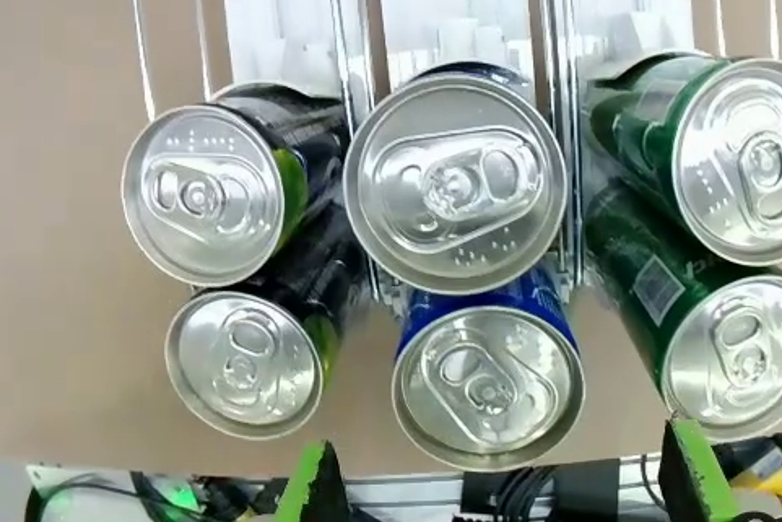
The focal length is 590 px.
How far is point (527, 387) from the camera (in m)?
0.15
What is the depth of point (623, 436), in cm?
32.7
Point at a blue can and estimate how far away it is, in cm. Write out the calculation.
Pixel: (486, 378)
Endpoints: (391, 393), (579, 356)
Apparent span = sqrt((579 - 391)^2 + (393 - 356)^2) = 192 px
True span ≈ 5.0 cm
Distance = focal length * true span / apparent span = 590 * 5.0 / 192 = 15.4 cm
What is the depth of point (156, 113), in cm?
26.5
